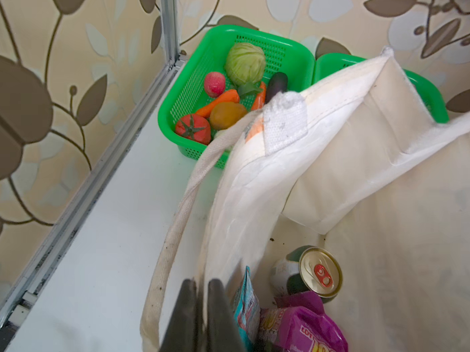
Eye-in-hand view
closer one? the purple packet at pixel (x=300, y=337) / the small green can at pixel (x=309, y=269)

purple packet

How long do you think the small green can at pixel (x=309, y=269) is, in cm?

8.5

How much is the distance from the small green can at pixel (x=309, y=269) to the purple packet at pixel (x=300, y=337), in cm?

8.0

